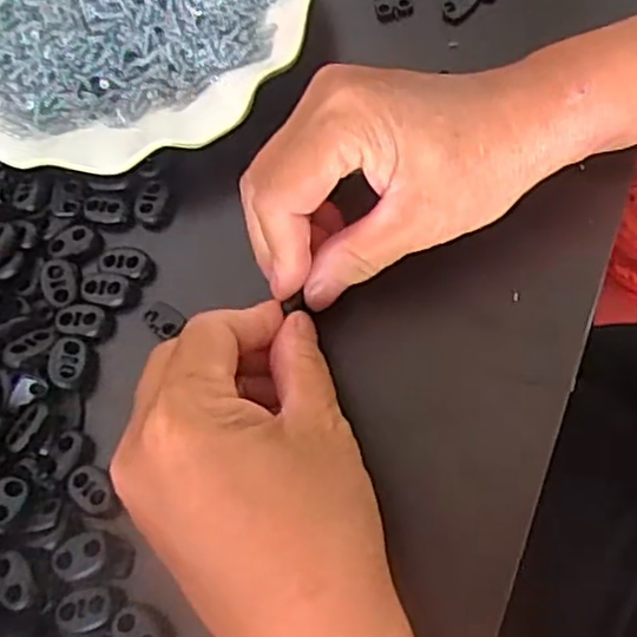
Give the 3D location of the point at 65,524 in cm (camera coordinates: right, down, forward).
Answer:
(-9.1, 7.4, 29.8)

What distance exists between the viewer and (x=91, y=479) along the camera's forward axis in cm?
30.1

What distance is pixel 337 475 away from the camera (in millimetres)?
239

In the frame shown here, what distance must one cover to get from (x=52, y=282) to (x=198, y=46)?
0.412 ft

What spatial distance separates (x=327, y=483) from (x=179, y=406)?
49 mm

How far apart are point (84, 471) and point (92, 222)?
111 mm

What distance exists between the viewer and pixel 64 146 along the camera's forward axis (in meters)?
0.356

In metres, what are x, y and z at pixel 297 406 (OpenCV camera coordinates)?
(-0.006, 0.028, 0.255)

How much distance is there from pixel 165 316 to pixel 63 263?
0.051 meters

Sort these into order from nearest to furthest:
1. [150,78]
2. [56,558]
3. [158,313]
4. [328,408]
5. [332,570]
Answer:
[332,570]
[328,408]
[56,558]
[158,313]
[150,78]

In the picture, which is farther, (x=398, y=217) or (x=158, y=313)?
(x=158, y=313)

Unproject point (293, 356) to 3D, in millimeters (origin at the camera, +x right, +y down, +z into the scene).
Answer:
(-8, 13, 274)

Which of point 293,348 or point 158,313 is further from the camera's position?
point 158,313

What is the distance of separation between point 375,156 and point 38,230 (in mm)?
169

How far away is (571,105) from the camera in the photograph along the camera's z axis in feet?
0.875

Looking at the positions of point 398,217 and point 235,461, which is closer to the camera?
point 235,461

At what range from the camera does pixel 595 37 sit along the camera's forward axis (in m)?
0.285

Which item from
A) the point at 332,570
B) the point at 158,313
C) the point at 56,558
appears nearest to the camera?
the point at 332,570

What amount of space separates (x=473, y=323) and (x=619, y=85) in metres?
0.104

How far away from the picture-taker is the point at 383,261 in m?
0.288

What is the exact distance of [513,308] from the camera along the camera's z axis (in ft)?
0.971

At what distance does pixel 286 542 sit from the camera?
22.2 cm

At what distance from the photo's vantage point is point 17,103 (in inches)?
14.59
